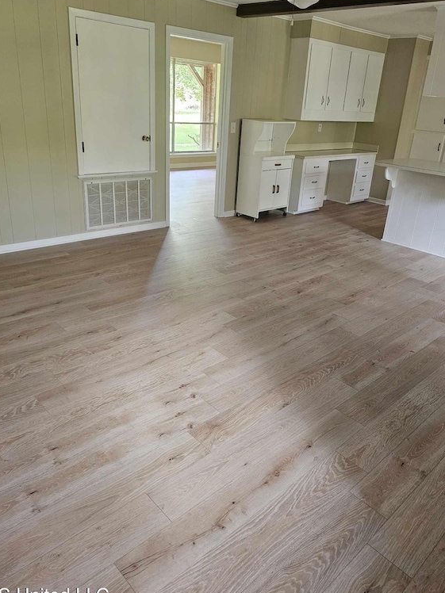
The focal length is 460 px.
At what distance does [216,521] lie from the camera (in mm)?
1839

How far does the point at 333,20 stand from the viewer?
19.6 feet

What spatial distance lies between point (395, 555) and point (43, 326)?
2524 mm

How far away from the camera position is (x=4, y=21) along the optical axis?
3.86 metres

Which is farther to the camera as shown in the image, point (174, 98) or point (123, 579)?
point (174, 98)

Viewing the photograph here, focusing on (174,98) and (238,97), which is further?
(174,98)

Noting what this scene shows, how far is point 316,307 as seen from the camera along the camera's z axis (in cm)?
372

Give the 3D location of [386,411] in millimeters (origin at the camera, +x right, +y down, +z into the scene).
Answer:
(904, 630, 2549)

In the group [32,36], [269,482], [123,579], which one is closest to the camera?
[123,579]

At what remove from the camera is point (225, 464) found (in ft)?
6.95

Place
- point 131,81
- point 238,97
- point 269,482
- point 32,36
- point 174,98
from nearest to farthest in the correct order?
point 269,482
point 32,36
point 131,81
point 238,97
point 174,98

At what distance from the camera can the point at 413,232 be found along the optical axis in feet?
17.2

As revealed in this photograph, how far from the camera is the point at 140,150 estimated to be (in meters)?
5.13

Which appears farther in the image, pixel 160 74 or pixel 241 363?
pixel 160 74

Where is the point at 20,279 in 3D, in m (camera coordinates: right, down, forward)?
(-1.73, -0.15, 3.96)

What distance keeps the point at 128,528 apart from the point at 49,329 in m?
1.75

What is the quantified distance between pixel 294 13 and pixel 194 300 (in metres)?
3.73

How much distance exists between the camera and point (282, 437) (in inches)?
91.0

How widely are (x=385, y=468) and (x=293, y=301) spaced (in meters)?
1.83

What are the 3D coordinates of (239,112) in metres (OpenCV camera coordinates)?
(0.23, -2.39, 5.95)

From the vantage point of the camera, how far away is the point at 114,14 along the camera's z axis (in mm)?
4457

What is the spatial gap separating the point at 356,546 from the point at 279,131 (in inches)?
221

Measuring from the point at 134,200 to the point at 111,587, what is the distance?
4328 millimetres
